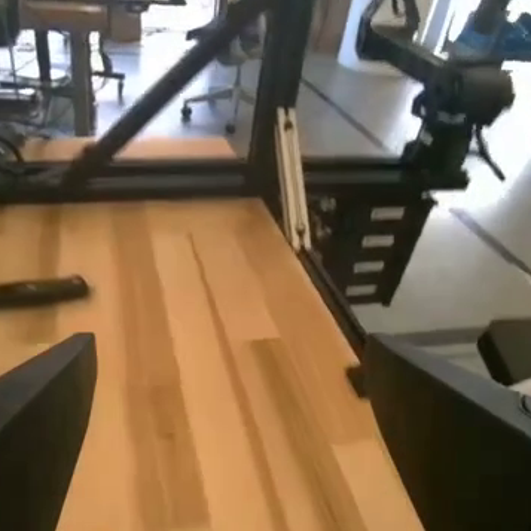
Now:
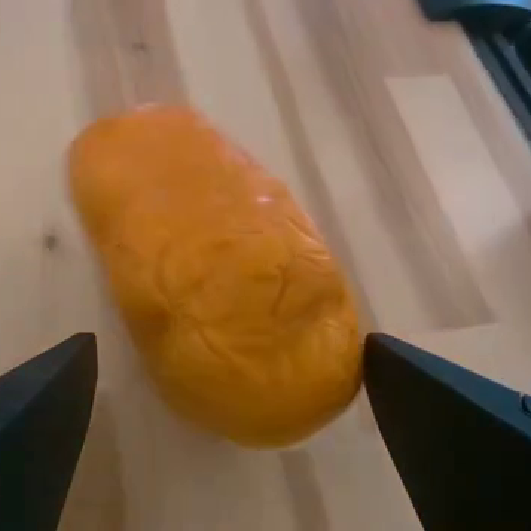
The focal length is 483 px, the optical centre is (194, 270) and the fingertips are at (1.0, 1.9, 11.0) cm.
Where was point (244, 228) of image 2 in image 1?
out of view
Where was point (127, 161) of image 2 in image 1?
out of view
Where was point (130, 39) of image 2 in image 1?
[165, 431]
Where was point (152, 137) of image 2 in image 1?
out of view
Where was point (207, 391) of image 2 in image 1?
out of view
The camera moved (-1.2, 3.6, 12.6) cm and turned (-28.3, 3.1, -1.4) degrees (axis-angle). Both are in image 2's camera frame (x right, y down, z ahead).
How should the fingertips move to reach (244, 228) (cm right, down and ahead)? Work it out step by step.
Match in image 1: out of view, so can't triangulate
Depth ≈ 9.6 cm
Right of the camera = (x − centre x) × depth ÷ focal length = (244 − 194) × 9.6 ÷ 483 = 1.0 cm
Down from the camera = (y − centre y) × depth ÷ focal length = (228 − 270) × 9.6 ÷ 483 = -0.8 cm
From the fingertips = (right, down, depth) − fingertips = (1.0, -0.8, 9.6) − (1.0, 1.9, 11.0) = (0.0, -2.7, -1.4) cm
Would closing now pinch that exact spot? no
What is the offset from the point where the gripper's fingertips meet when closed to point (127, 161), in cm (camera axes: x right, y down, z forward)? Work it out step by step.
Match in image 1: out of view, so can't triangulate
Depth ≈ 10.6 cm
Right of the camera = (x − centre x) × depth ÷ focal length = (127 − 194) × 10.6 ÷ 483 = -1.5 cm
Down from the camera = (y − centre y) × depth ÷ focal length = (161 − 270) × 10.6 ÷ 483 = -2.4 cm
From the fingertips = (right, down, depth) − fingertips = (-1.5, -2.4, 10.6) − (1.0, 1.9, 11.0) = (-2.5, -4.3, -0.4) cm
Would closing now pinch that exact spot? no
